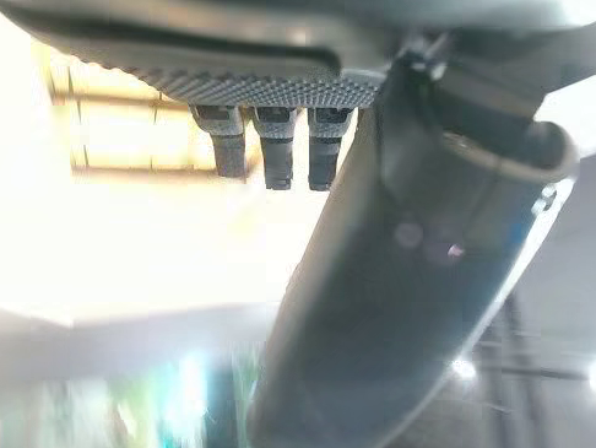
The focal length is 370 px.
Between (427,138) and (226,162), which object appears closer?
(427,138)

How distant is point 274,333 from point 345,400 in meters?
0.021

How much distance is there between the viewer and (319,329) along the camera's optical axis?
0.236 ft

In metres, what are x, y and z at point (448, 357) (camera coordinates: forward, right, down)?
(0.069, 0.028, 0.025)

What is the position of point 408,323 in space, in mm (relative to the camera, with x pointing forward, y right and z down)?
(66, 20, 18)

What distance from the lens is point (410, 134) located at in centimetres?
5.3

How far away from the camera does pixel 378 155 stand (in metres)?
0.057

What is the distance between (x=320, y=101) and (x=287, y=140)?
6.0cm

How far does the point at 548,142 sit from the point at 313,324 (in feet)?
0.168

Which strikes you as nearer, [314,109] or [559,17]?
[559,17]

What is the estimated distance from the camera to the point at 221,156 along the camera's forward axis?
0.131 metres

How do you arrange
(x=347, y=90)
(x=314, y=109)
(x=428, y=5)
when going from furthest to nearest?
1. (x=314, y=109)
2. (x=347, y=90)
3. (x=428, y=5)

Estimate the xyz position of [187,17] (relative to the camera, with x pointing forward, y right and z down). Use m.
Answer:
(0.051, -0.015, -0.028)

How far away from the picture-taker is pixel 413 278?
0.201 ft

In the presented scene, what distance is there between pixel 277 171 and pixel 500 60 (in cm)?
11.7

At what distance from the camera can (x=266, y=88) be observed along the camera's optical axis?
0.240ft

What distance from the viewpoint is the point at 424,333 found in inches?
2.61

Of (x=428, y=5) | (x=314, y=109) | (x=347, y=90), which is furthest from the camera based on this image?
(x=314, y=109)

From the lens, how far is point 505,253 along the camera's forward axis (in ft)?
0.187

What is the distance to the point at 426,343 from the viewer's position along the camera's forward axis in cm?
6.7

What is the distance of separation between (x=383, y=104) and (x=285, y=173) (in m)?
0.108

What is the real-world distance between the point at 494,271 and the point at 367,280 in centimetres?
2.1

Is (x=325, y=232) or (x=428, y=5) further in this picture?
(x=325, y=232)
